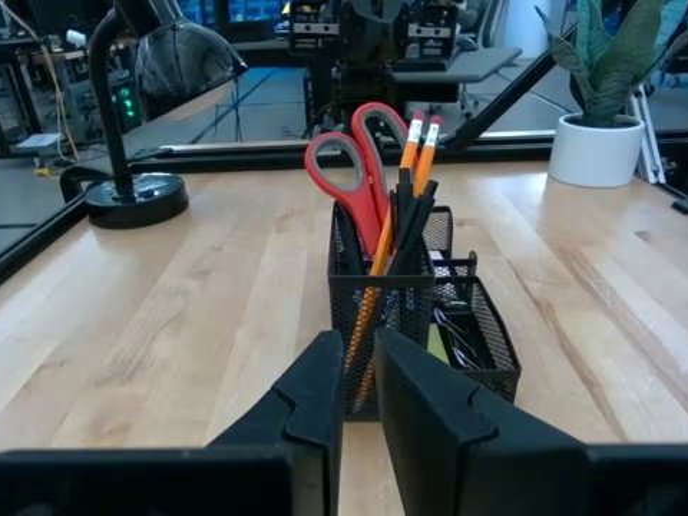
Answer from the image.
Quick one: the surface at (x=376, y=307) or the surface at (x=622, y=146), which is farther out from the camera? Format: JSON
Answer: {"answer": "surface at (x=622, y=146)"}
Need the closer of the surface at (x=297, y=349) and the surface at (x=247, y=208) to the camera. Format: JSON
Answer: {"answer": "surface at (x=297, y=349)"}
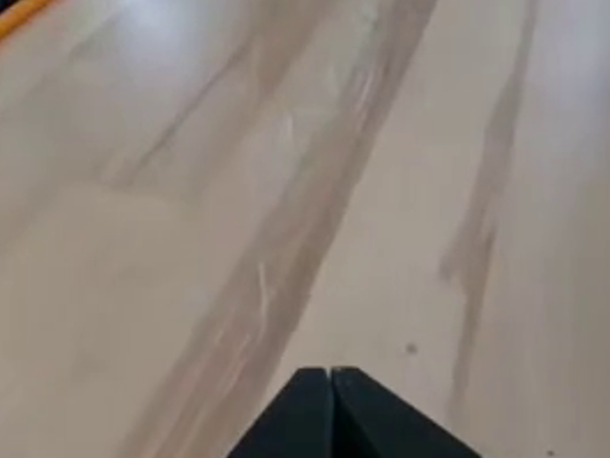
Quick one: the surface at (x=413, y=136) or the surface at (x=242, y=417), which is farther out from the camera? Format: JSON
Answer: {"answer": "surface at (x=413, y=136)"}
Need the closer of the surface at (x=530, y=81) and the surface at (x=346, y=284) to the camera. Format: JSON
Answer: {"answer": "surface at (x=346, y=284)"}
